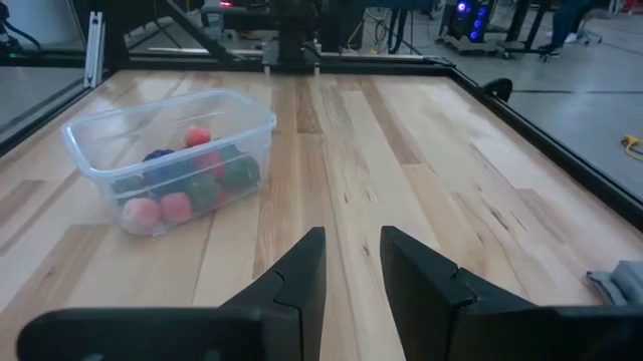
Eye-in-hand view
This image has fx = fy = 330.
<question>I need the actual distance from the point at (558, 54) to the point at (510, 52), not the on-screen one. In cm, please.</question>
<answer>94.9cm</answer>
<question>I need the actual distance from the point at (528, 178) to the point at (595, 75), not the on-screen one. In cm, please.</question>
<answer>465.6cm</answer>
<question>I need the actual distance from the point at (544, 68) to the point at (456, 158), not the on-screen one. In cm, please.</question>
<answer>449.2cm</answer>
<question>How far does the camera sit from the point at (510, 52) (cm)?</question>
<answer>416.3cm</answer>
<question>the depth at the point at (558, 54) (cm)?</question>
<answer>452.0cm</answer>
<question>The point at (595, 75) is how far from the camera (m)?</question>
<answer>3.808m</answer>
